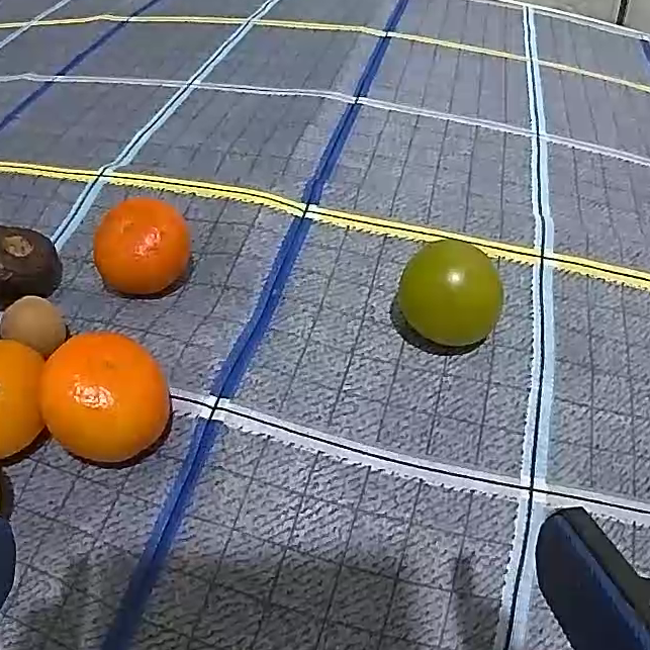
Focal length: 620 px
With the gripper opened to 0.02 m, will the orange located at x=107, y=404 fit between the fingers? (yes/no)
No

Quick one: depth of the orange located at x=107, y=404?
About 0.173 m.

